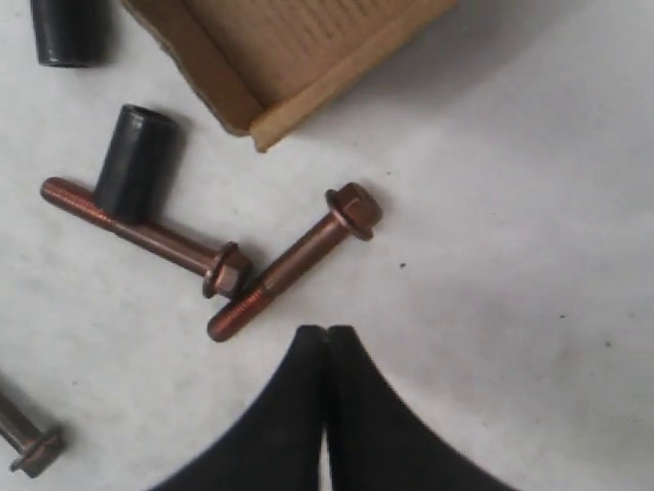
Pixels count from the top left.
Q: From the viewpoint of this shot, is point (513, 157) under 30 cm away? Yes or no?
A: yes
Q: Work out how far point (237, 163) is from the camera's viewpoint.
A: 16.8 cm
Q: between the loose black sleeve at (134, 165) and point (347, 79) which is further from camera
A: the loose black sleeve at (134, 165)
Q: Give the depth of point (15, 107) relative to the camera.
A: 17.3 cm
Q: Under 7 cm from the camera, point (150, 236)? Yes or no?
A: no
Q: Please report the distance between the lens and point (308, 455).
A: 6.6 cm
